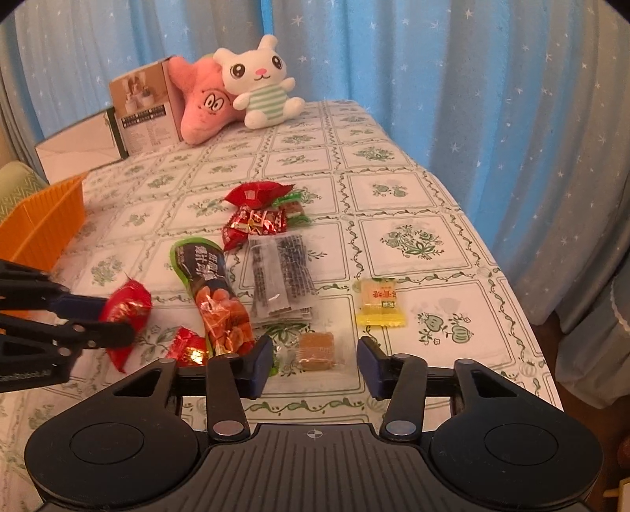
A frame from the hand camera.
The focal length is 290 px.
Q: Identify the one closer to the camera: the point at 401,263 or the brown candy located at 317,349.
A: The brown candy located at 317,349.
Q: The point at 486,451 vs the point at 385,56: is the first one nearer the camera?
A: Yes.
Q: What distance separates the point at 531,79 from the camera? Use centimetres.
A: 47.7cm.
